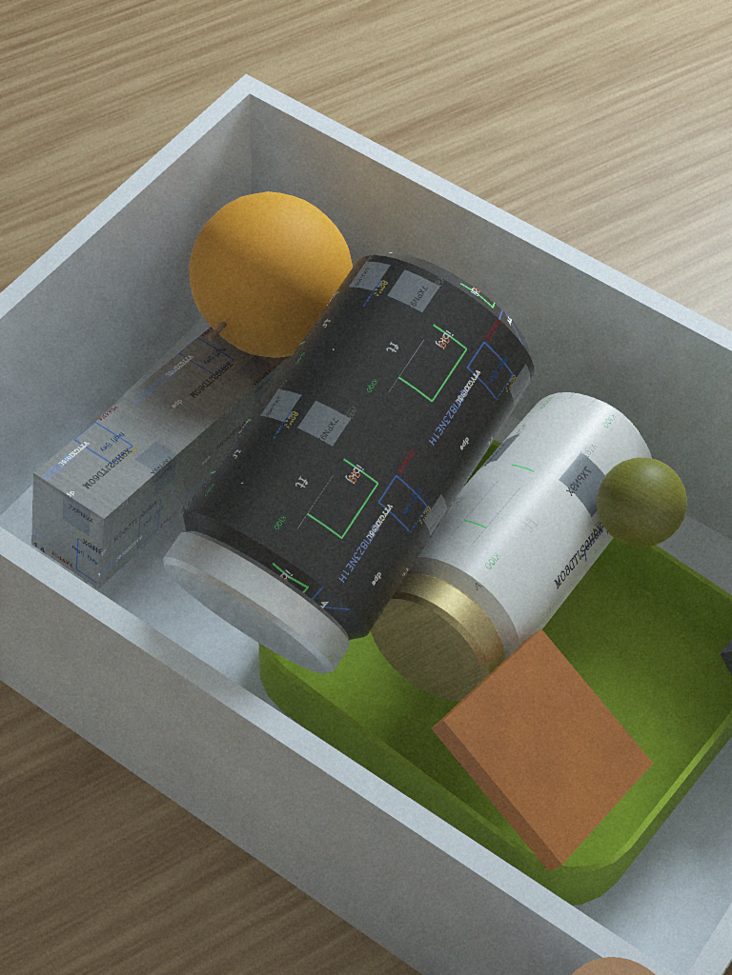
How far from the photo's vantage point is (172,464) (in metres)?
0.730

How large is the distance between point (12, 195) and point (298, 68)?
0.587ft

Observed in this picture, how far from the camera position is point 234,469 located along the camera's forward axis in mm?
642

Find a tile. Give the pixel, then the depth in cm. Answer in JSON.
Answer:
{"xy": [543, 749], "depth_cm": 65.3}

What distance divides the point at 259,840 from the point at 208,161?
305 mm

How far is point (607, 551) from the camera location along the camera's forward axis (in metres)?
0.793

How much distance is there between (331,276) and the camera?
2.408ft

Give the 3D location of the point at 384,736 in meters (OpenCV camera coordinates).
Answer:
(0.008, 0.105, 0.746)

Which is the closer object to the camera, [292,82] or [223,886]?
[223,886]

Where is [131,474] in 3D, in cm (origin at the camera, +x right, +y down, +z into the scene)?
(-9.5, -0.5, 71.7)

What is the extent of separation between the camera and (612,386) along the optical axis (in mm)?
788

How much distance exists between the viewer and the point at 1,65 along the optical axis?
0.978m

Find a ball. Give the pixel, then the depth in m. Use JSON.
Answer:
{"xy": [641, 502], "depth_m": 0.687}

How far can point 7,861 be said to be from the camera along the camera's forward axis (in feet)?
2.345

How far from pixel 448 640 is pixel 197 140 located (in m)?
0.261

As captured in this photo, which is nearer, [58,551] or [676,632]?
[58,551]

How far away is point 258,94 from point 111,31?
232 millimetres

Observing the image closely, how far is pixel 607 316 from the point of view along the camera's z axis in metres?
0.757

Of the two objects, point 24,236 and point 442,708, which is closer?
point 442,708
